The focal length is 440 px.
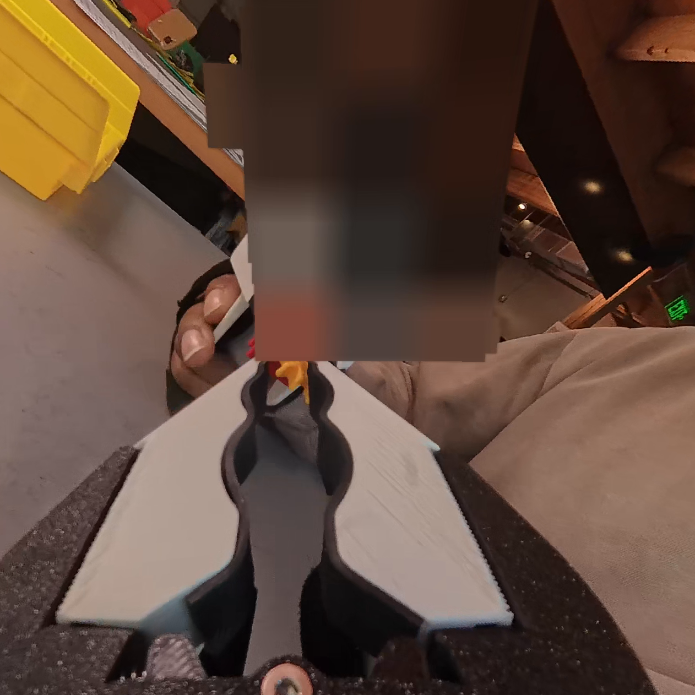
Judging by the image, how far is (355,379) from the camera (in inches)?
15.90

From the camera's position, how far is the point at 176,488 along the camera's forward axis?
79mm

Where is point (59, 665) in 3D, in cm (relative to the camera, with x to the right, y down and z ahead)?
(-3.7, 4.1, 4.8)

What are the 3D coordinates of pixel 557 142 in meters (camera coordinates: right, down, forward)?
(1.794, -1.746, 4.504)

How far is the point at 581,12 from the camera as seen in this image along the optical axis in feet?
12.730

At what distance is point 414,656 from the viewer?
0.180 feet

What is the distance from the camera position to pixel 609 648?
6.0 cm

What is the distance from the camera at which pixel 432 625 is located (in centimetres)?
6.0

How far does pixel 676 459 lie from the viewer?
0.287 m

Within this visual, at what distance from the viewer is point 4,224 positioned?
0.302 metres

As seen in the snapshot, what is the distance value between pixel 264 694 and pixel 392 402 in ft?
1.256

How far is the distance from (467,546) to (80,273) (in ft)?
1.169

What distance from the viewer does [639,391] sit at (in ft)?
1.145

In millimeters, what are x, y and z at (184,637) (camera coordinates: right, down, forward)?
(-24, 43, 57)
